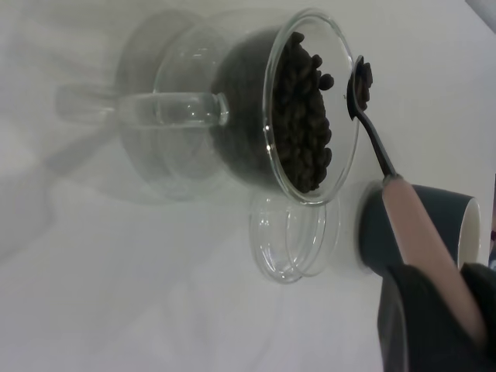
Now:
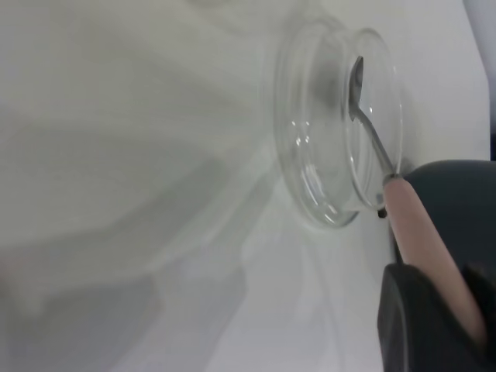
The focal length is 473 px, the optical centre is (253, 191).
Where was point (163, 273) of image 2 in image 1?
[196, 333]
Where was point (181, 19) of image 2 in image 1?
[197, 215]
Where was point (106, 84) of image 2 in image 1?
[166, 267]
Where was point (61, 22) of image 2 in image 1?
[147, 254]
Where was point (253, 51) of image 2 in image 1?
[237, 202]
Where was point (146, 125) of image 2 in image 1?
[184, 274]
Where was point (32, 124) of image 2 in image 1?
[141, 299]
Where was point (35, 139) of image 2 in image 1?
[143, 304]
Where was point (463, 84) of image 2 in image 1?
[444, 84]
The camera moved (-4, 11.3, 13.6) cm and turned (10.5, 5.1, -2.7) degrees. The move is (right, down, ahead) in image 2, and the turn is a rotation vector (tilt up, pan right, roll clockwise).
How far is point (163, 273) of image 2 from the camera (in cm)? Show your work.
In image 1: (196, 333)
Lens distortion: small
Corrected for the turn = (196, 333) rotated by (-10.5, -5.1, 2.7) degrees = (137, 433)
Parallax in y = 433 - 273 = 160 px
Pixels from centre = 433 - 191 = 242 px
Depth = (focal length * move down - pixels from centre * move ahead) / parallax = (473 * 11.3 - 242 * 13.6) / 160 = (5344.9 - 3291.2) / 160 = 2053.7 / 160 = 12.8 cm
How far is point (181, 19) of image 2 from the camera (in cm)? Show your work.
In image 1: (197, 215)
Lens distortion: small
Corrected for the turn = (197, 215) rotated by (-10.5, -5.1, 2.7) degrees = (148, 301)
Parallax in y = 301 - 19 = 282 px
Pixels from centre = 301 - 191 = 110 px
Depth = (focal length * move down - pixels from centre * move ahead) / parallax = (473 * 11.3 - 110 * 13.6) / 282 = (5344.9 - 1496) / 282 = 3848.9 / 282 = 13.6 cm
